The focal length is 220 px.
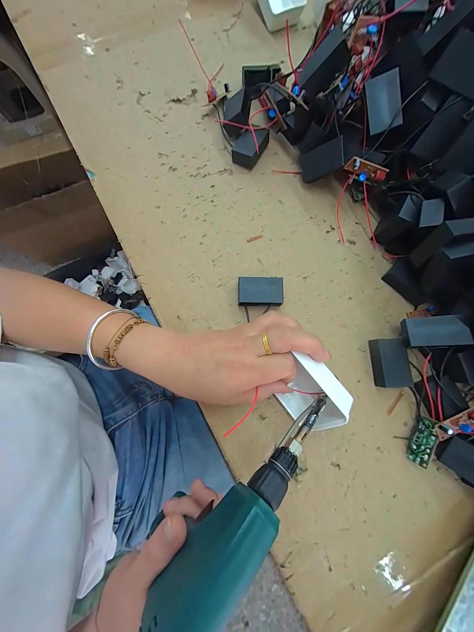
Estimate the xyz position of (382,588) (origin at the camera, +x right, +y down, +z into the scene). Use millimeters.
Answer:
(127, 238, 192)

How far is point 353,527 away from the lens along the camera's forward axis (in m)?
0.202

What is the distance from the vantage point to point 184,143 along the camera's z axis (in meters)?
0.289

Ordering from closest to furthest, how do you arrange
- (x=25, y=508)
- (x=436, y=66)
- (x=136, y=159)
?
(x=25, y=508) < (x=436, y=66) < (x=136, y=159)

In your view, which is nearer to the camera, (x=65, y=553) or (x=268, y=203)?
(x=65, y=553)

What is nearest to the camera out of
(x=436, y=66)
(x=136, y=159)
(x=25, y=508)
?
(x=25, y=508)

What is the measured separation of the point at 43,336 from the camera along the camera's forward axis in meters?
0.215

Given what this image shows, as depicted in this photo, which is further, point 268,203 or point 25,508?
point 268,203

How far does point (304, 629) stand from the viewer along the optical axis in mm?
830

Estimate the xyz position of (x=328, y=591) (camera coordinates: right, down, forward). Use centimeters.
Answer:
(8.1, 24.1, 19.3)

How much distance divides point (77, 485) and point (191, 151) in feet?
1.256

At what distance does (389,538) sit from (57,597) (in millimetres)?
269

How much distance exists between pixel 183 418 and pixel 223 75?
0.553 metres

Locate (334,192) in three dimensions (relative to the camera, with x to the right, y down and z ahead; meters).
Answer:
(0.122, -0.156, 0.277)

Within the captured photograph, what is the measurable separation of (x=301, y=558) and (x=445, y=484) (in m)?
0.153

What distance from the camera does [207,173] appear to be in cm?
27.8

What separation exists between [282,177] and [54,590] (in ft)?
1.415

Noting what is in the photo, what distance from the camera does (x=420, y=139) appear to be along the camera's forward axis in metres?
0.220

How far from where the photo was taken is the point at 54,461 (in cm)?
18.0

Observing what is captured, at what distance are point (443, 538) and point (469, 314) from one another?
210 mm

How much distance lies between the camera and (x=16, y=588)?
138mm

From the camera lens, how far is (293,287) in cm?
25.1
